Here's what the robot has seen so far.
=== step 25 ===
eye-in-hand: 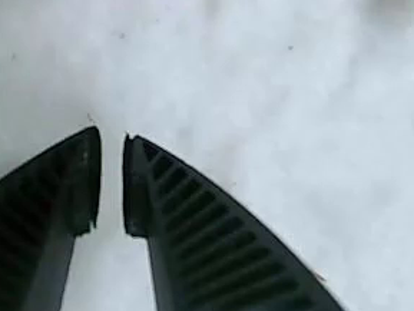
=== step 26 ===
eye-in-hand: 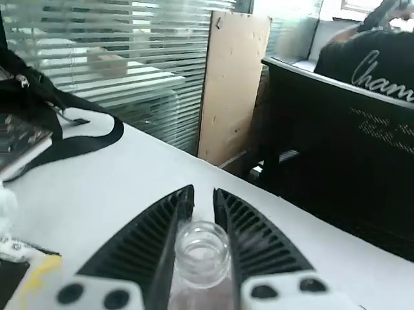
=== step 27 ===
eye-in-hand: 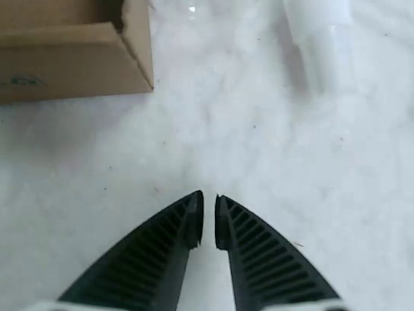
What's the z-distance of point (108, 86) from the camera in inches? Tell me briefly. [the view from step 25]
Approximately 5.6 inches.

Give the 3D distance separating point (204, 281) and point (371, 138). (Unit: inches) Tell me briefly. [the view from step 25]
I get 2.9 inches.

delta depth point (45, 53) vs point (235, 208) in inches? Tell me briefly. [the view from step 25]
Depth difference is 1.0 inches.

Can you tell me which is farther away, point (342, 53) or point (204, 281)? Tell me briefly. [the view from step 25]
Point (342, 53), by depth.

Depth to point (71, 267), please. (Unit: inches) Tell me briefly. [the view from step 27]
Roughly 5.7 inches.

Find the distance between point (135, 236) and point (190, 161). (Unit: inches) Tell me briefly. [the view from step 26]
Approximately 18.8 inches.

